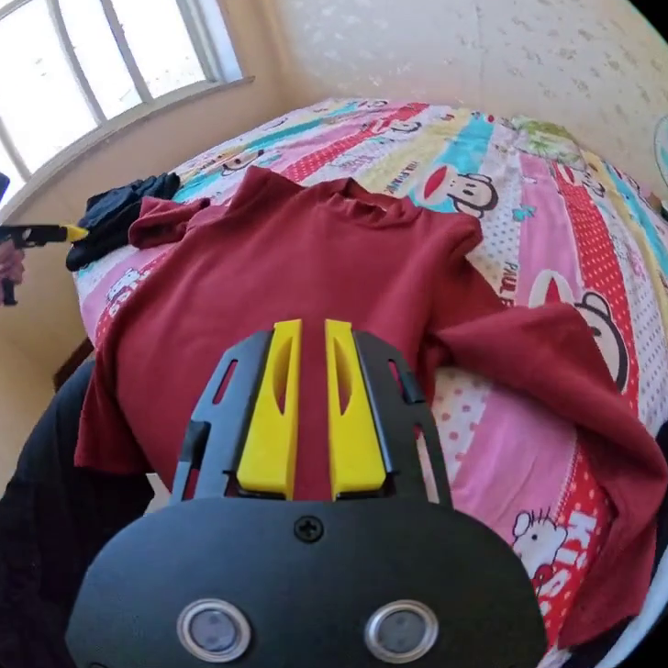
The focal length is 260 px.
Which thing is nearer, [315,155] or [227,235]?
[227,235]

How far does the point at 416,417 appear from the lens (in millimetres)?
78

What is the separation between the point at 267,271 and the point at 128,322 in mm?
207

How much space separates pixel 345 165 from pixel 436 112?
795 mm

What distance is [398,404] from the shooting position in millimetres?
81

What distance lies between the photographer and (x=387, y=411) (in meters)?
0.079

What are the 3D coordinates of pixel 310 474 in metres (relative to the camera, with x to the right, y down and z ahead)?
(-0.017, 0.112, 0.188)

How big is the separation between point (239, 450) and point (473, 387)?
0.227 m

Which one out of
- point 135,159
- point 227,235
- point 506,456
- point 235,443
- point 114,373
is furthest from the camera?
point 135,159

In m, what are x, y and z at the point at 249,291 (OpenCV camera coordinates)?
(-0.102, -0.052, 0.297)

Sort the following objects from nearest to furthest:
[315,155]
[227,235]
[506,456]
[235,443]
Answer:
[235,443], [506,456], [227,235], [315,155]

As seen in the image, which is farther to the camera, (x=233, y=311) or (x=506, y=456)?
(x=233, y=311)

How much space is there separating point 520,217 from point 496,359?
1.173ft

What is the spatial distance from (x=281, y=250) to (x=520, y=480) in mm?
363

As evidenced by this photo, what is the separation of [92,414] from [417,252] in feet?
1.550

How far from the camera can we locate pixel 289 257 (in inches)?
12.54

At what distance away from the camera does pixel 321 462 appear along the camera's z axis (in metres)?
0.192

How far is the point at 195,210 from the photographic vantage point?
1.421ft

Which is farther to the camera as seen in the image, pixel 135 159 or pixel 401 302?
pixel 135 159

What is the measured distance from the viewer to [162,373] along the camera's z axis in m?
0.242

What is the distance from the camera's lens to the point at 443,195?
42.5cm

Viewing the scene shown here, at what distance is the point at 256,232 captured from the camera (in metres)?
0.356

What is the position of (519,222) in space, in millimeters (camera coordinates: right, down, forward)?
(338, -195, 373)
